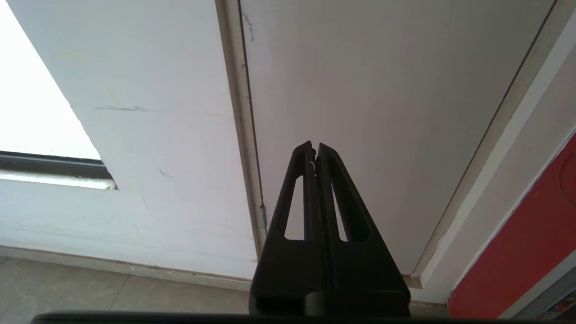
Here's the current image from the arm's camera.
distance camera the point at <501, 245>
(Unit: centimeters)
It's roughly 70.4 cm from the lens.
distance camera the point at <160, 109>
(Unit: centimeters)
It's roughly 65.0 cm from the lens.
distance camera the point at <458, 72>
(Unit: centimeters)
It's roughly 53.6 cm from the lens.
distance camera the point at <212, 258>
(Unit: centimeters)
It's roughly 103.3 cm from the lens.
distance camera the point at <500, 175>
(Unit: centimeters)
It's roughly 62.4 cm from the lens.
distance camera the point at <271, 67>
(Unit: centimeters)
It's roughly 58.5 cm from the lens.
